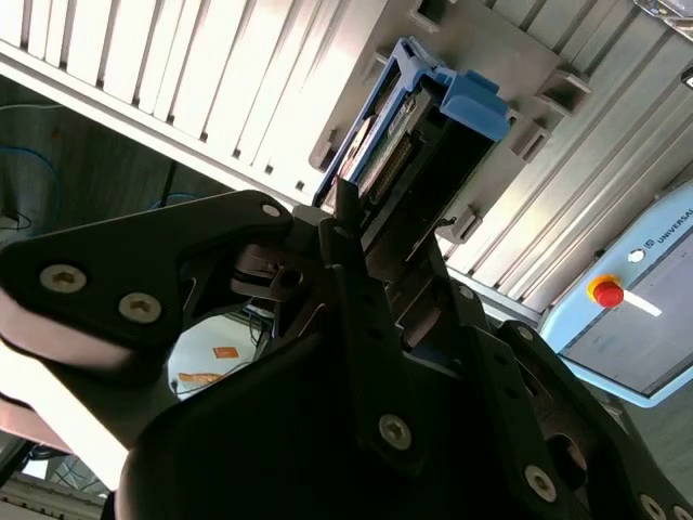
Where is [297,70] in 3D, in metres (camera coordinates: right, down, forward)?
(-0.048, -0.189, 0.433)

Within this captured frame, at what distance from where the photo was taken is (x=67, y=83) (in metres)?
0.456

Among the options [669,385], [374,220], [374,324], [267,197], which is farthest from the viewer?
[669,385]

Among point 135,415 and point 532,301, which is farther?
point 532,301

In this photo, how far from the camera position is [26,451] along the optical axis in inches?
35.84

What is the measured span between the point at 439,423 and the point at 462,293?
0.052m

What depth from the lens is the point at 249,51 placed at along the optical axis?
426 mm

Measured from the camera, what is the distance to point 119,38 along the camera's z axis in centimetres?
42.9

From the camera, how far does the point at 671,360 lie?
0.554 meters

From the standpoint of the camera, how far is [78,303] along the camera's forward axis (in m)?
0.066

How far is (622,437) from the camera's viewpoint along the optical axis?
3.73 inches

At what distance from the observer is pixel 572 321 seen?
0.512 m

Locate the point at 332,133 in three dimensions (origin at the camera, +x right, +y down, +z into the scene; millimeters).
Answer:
(-13, -131, 455)

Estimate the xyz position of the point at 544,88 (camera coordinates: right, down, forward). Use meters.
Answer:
(0.192, -0.163, 0.409)

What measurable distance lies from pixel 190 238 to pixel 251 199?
25mm

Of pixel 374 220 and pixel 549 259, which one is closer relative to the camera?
pixel 374 220

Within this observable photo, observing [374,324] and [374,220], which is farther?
[374,220]

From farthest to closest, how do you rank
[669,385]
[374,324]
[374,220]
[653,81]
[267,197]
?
[669,385] → [653,81] → [374,220] → [267,197] → [374,324]

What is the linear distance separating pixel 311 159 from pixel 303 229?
1.208 ft

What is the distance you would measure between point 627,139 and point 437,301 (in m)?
0.434

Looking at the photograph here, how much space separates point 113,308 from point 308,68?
1.358ft

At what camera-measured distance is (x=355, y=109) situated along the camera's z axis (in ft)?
1.450

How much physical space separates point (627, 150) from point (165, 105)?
494mm
